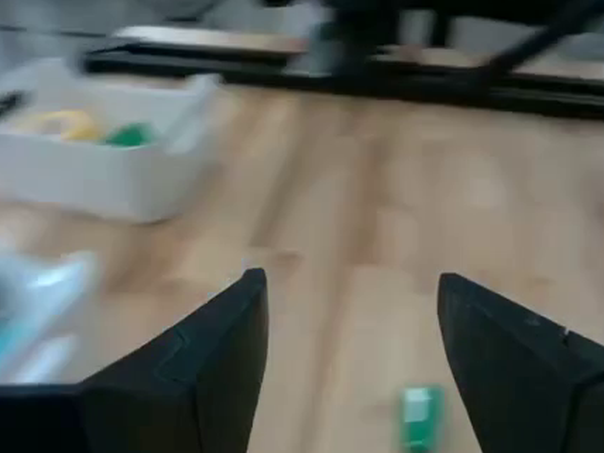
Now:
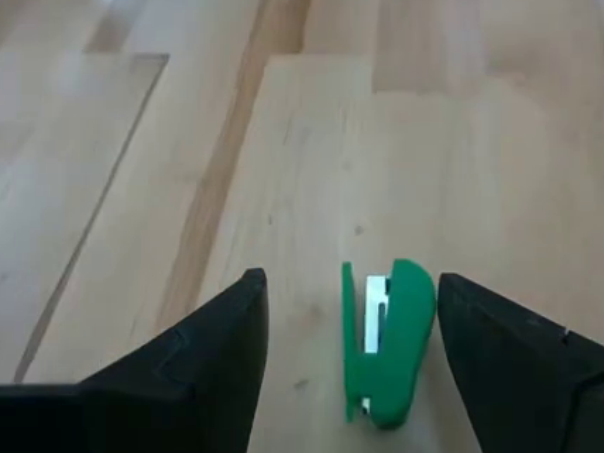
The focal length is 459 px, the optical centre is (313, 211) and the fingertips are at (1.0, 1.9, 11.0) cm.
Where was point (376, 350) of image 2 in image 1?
[419, 420]
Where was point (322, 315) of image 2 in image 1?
[383, 411]
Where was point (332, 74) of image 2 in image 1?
[390, 279]
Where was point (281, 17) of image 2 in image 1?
[361, 240]
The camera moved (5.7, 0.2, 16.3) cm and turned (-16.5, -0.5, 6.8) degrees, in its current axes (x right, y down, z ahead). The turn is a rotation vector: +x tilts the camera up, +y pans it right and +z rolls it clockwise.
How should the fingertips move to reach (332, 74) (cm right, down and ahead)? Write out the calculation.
In image 1: (390, 279)
Lens distortion: small
With the camera's turn undone = (390, 279) rotated by (16.5, 0.5, -6.8) degrees = (394, 136)
Disparity in x = 394 - 332 = 62 px
Pixels from centre = 394 - 313 = 81 px
Depth = (focal length × move right - pixels from centre × move ahead) / disparity = (459 × 5.7 - 81 × 16.3) / 62 = (2616.3 - 1320.3) / 62 = 1296 / 62 = 20.9 cm
Right of the camera = (x - centre x) × depth / focal length = (332 - 313) × 20.9 / 459 = 0.9 cm
Down from the camera = (y - centre y) × depth / focal length = (74 - 211) × 20.9 / 459 = -6.2 cm
From the fingertips = (right, down, depth) - fingertips = (0.9, -6.2, 20.9) - (1.0, 1.9, 11.0) = (-0.1, -8.1, 9.9) cm
Between the fingers? no
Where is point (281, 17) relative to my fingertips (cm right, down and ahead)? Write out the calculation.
In image 1: (361, 240)
Lens distortion: small
With the camera's turn undone = (361, 240) rotated by (16.5, 0.5, -6.8) degrees = (362, 100)
Disparity in y = 100 - 17 = 83 px
Pixels from centre = 100 - 211 = -111 px
Depth = (focal length × move down - pixels from centre × move ahead) / disparity = (459 × 0.2 - (-111) × 16.3) / 83 = (91.8 - (-1809.3)) / 83 = 1901.1 / 83 = 22.9 cm
Right of the camera = (x - centre x) × depth / focal length = (281 - 313) × 22.9 / 459 = -1.6 cm
Down from the camera = (y - centre y) × depth / focal length = (17 - 211) × 22.9 / 459 = -9.7 cm
From the fingertips = (right, down, depth) - fingertips = (-1.6, -9.7, 22.9) - (1.0, 1.9, 11.0) = (-2.6, -11.6, 11.9) cm
Between the fingers? no
